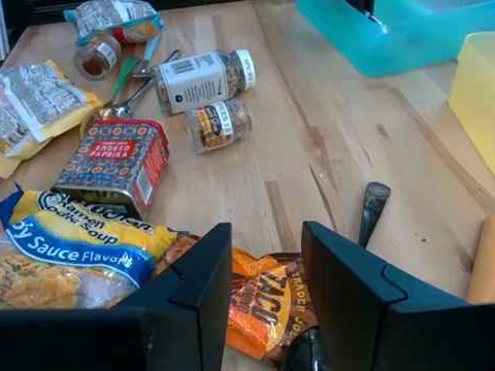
Q1. Stretching a string straight from the camera to each, which of the orange snack packet at <271, 312> or the seasoning jar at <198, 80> needs less string?
A1. the orange snack packet

Q2. If the seasoning jar were moved across to the opposite side of the gripper, which way would it go in the image, right or left?
A2. right

Q3. Of the statements the orange snack packet at <271, 312> is nearer or the seasoning jar is nearer, regarding closeness to the lens, which one is an error?
A3. the seasoning jar is nearer

